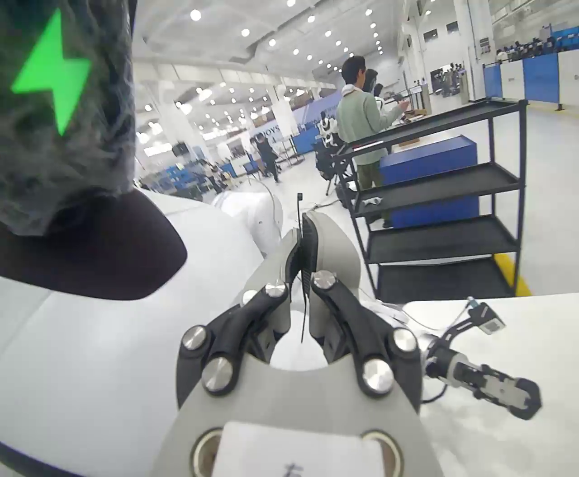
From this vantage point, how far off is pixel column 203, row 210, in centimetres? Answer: Roughly 30.1 centimetres.
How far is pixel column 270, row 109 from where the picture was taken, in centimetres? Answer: About 602.9 centimetres from the camera.
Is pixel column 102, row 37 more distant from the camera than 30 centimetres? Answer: Nope.
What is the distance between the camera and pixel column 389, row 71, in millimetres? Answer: 5820 millimetres from the camera.
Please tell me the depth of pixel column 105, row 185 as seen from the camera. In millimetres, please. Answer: Close to 165 millimetres.
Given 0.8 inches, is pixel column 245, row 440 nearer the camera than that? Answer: Nope.
